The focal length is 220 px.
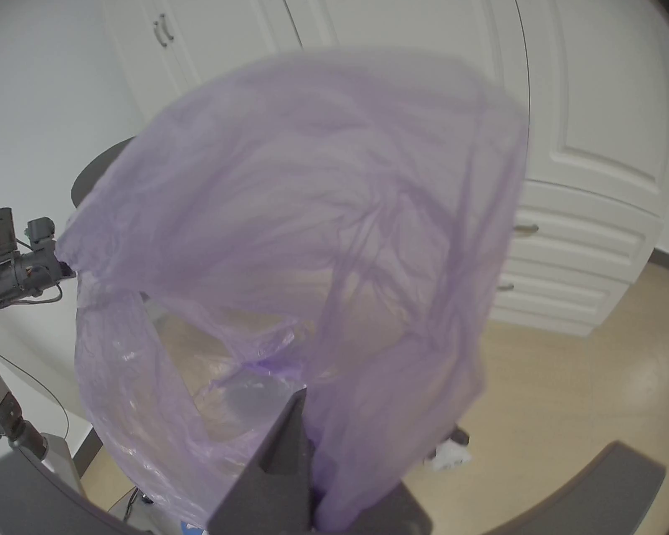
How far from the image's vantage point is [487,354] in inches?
20.86

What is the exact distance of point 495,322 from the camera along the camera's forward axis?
23.32 inches

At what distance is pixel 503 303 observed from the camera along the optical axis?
534 millimetres

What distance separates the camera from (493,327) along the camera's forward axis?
584mm

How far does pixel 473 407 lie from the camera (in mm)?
439
